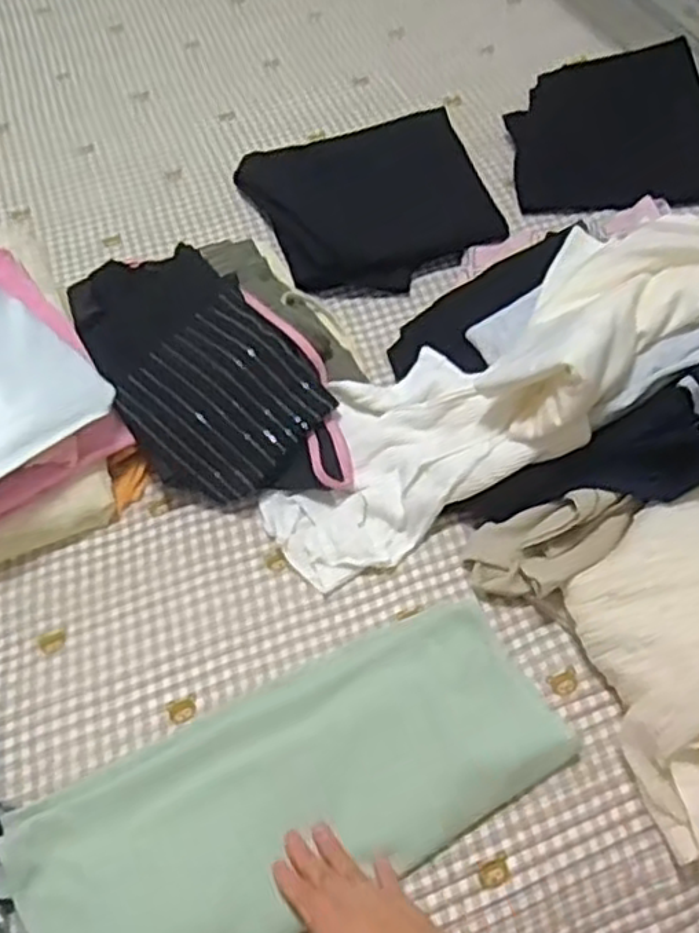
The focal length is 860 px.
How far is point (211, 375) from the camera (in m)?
0.794
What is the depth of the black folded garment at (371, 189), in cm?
102.7
